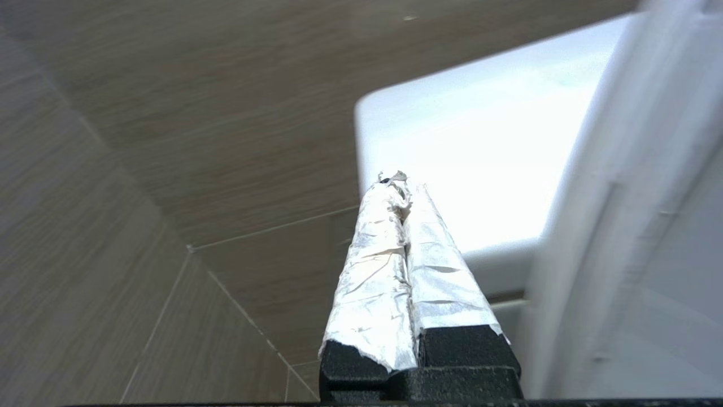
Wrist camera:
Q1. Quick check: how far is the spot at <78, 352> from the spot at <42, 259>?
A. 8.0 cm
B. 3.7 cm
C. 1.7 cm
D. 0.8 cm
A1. A

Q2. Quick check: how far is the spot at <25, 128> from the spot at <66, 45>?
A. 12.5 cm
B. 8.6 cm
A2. B

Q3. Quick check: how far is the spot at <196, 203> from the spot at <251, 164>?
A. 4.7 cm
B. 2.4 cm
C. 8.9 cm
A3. C

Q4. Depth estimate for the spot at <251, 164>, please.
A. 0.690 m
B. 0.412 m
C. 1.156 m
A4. B

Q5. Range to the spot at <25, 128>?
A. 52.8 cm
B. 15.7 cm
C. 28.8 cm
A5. C

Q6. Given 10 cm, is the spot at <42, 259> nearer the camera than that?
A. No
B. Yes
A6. A

